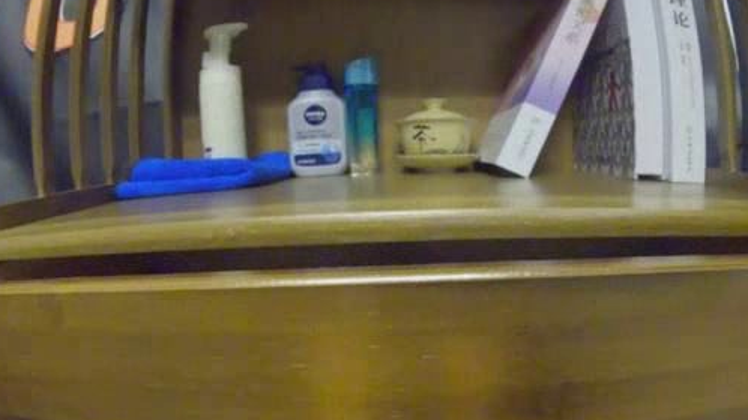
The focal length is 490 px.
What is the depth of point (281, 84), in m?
0.510
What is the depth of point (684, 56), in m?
0.329
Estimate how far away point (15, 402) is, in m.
0.152
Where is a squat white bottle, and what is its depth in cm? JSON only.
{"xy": [319, 123], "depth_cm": 48.4}
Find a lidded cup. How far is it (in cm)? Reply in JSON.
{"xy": [434, 131], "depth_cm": 45.2}
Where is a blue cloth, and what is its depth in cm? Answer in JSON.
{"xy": [202, 176], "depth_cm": 39.7}
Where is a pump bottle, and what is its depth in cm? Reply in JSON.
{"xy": [221, 93], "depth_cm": 43.6}
